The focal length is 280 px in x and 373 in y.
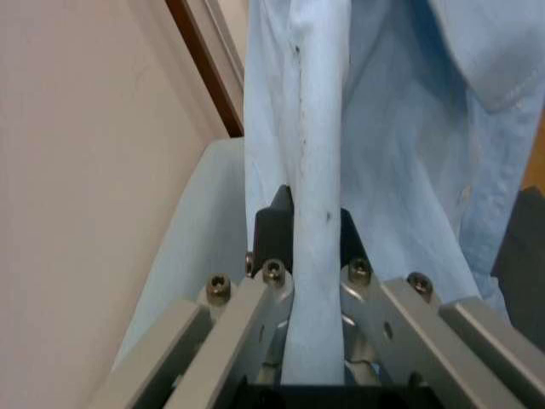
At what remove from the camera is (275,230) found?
11.5 centimetres

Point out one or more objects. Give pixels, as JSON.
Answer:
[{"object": "shirt", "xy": [384, 129]}]
